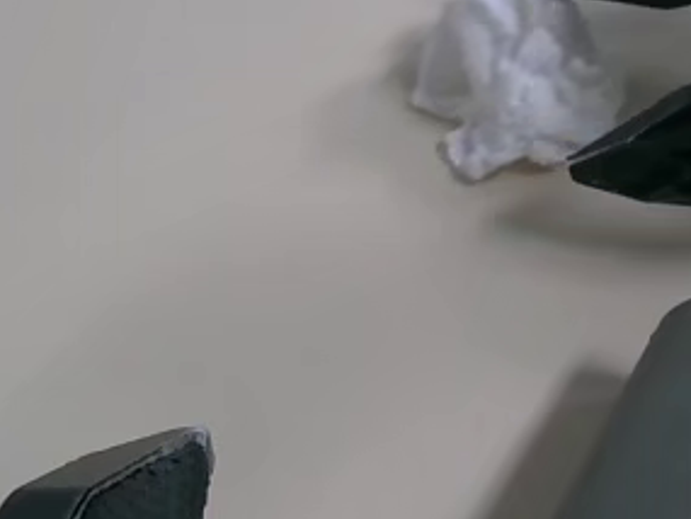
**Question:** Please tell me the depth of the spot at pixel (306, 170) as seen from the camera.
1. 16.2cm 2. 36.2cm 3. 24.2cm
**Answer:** 3

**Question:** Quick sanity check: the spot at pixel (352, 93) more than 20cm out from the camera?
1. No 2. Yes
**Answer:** 2

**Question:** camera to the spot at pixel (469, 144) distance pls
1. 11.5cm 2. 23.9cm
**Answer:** 2

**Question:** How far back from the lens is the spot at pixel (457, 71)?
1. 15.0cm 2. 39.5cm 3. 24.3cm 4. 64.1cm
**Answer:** 3

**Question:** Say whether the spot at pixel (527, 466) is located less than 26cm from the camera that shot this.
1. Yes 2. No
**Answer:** 1

